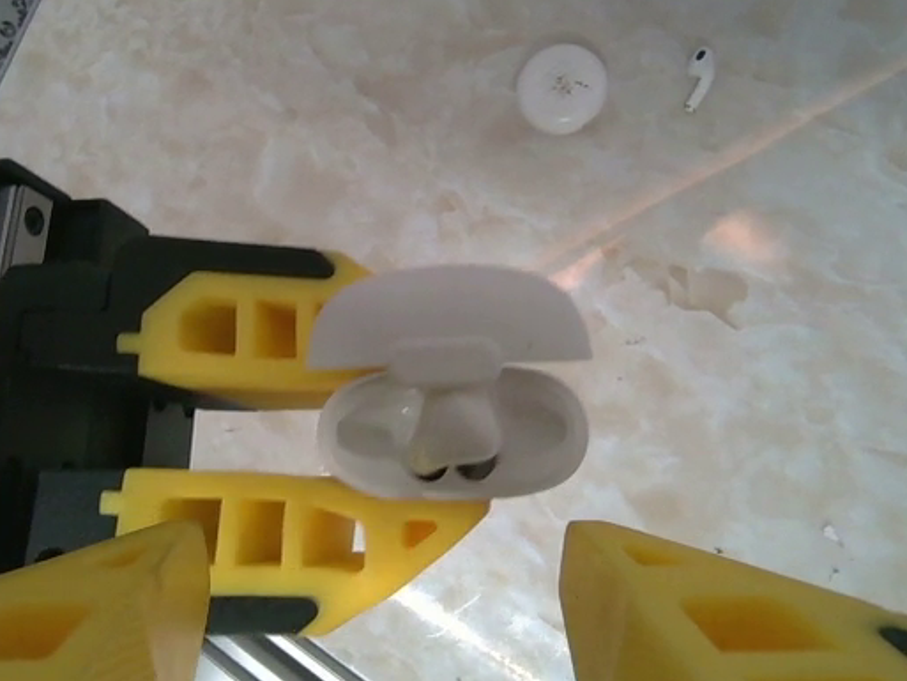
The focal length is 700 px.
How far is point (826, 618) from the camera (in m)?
0.07
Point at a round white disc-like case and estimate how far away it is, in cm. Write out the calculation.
Pixel: (561, 92)
Edges: (528, 122), (594, 55)
Size in pixels = √((594 − 528)² + (122 − 55)²) = 94 px
True size ≈ 4.9 cm
Depth = focal length × true size / size in pixels = 700 × 4.9 / 94 = 36.5 cm
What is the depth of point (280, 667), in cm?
40.8
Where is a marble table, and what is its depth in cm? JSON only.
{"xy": [347, 73], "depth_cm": 44.1}
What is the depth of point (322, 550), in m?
0.12
